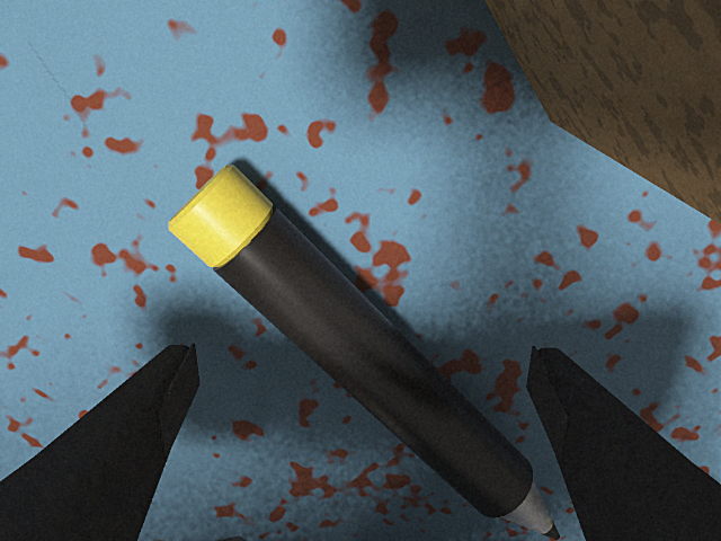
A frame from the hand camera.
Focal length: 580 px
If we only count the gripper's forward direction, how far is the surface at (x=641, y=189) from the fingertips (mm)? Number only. 11
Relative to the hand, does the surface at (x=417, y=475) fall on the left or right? right
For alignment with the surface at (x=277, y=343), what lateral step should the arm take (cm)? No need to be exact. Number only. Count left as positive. +2
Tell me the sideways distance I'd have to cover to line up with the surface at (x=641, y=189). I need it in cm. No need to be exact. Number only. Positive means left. -6
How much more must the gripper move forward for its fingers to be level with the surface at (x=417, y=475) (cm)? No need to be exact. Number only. 1
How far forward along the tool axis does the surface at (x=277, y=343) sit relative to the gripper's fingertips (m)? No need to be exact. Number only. 0.01
